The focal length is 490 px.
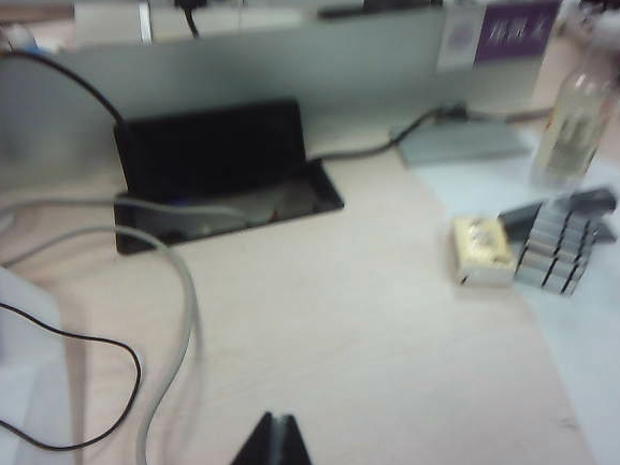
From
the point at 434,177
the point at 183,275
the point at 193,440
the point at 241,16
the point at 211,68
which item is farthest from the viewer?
the point at 241,16

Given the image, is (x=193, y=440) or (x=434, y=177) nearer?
(x=193, y=440)

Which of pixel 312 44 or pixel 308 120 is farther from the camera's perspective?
pixel 308 120

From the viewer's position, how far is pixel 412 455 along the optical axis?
0.374 meters

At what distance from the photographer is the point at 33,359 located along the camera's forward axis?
16.01 inches

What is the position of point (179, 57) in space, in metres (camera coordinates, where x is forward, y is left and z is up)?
(0.561, 0.148, 0.199)

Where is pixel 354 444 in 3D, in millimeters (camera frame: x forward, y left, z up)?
(380, -34, -164)

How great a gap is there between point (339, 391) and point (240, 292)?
14.4 cm

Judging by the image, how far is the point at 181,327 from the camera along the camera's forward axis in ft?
1.517

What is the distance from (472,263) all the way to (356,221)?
0.145m

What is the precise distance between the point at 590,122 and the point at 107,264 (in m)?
0.550

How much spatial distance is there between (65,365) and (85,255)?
154 mm

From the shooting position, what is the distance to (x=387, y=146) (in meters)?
0.677

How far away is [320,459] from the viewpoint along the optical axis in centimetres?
37.2

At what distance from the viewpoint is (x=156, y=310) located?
0.475m

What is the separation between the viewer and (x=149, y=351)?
0.442 meters

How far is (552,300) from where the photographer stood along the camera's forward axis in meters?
0.483

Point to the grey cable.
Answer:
(189, 319)
